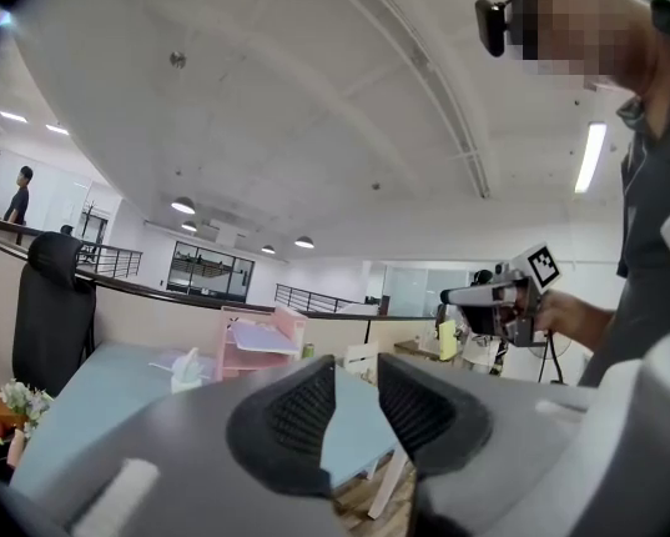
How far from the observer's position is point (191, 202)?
320.9 cm

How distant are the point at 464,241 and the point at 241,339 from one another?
158.76 inches

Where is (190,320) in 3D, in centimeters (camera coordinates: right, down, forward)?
(-69.3, 24.9, 76.7)

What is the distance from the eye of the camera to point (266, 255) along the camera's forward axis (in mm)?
6918

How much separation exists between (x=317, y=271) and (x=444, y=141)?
16.581ft

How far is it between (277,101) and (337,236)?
12.489 ft

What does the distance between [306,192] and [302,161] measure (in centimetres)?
109.7

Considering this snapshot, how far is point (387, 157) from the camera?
9.293 ft

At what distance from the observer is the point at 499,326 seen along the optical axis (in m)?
0.236

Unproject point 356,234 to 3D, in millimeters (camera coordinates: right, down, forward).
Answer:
(581, -952, 5073)

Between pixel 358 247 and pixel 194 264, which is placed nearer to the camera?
pixel 358 247

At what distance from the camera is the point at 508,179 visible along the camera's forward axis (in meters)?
2.312

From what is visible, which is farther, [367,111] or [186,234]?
[186,234]

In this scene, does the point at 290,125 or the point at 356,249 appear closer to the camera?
the point at 290,125

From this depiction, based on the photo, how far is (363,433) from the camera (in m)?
0.490

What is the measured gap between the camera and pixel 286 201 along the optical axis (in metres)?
5.005

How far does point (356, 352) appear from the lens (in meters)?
1.271
